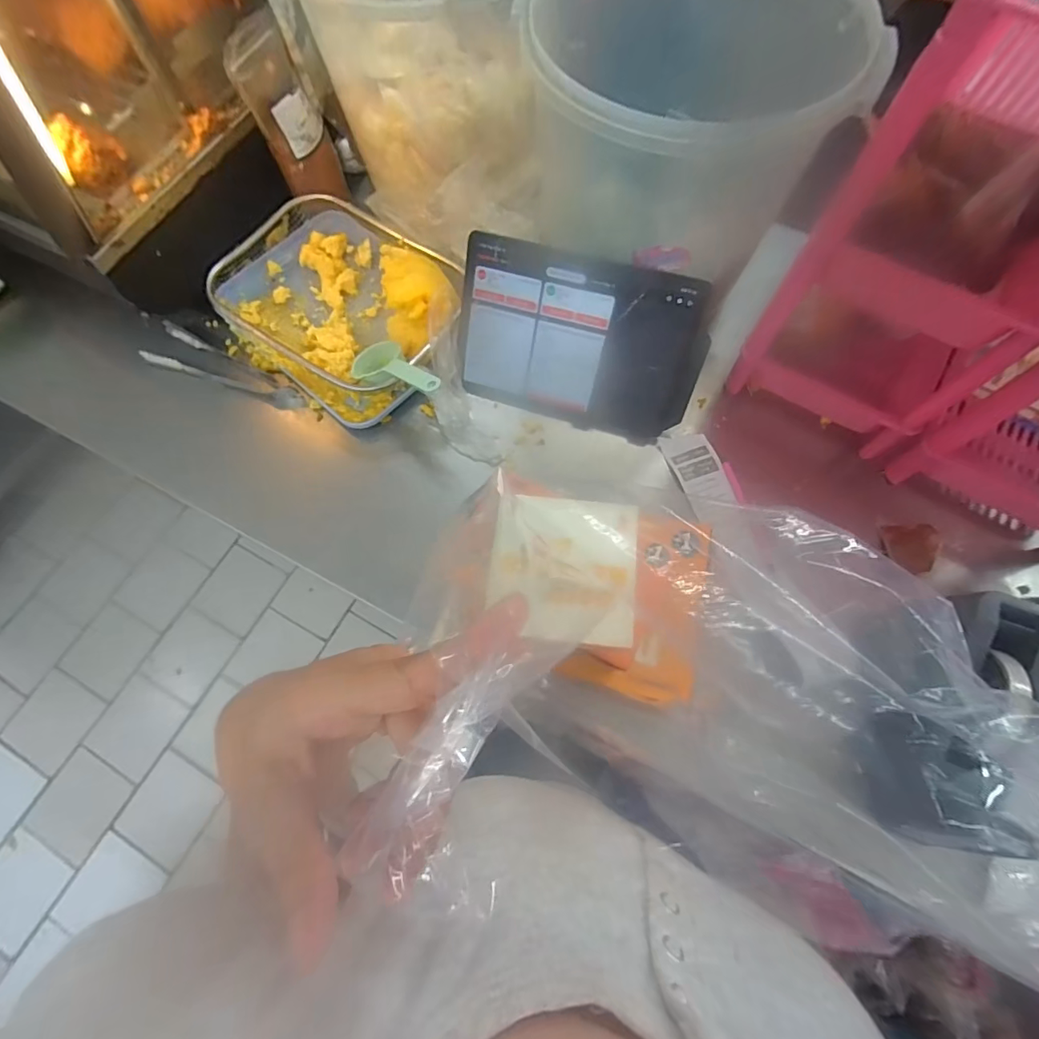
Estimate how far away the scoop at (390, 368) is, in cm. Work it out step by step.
Endpoints: (350, 367), (441, 383)
Physical size ≈ 10.1 cm
Apparent size = √((441 - 350)² + (383 - 367)²) = 92 px
Focal length ≈ 490 px
Distance = focal length · physical size / apparent size = 490 · 10.1 / 92 = 53.8 cm
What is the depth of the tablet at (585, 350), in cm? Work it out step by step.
Endpoints: (460, 316), (701, 368)
Physical size ≈ 27.0 cm
Apparent size = √((701 - 460)² + (368 - 316)²) = 247 px
Distance = focal length · physical size / apparent size = 490 · 27.0 / 247 = 53.6 cm
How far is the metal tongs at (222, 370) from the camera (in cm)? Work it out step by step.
Endpoints: (144, 349), (285, 409)
Physical size ≈ 18.5 cm
Apparent size = √((285 - 144)² + (409 - 349)²) = 153 px
Distance = focal length · physical size / apparent size = 490 · 18.5 / 153 = 59.2 cm
